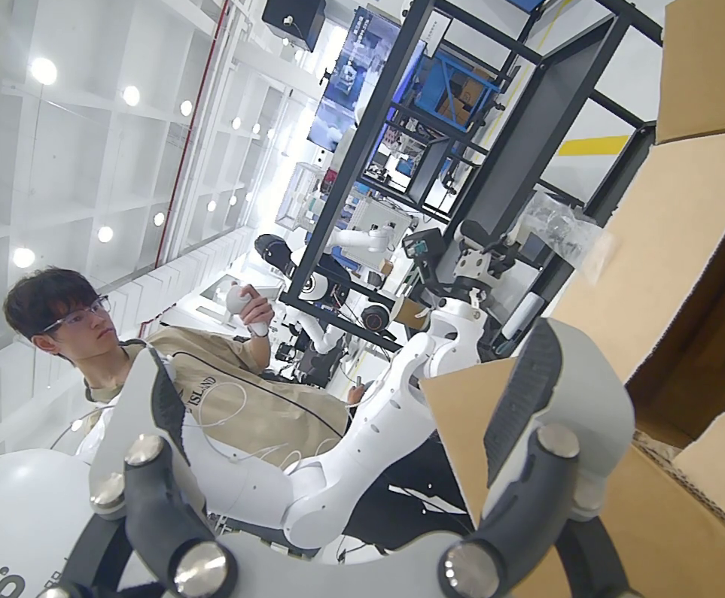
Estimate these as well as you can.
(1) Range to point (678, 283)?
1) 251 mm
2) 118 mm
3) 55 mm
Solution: 1
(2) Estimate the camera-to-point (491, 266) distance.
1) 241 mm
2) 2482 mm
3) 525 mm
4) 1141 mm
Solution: 3
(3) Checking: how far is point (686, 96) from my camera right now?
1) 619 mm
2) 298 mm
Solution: 2
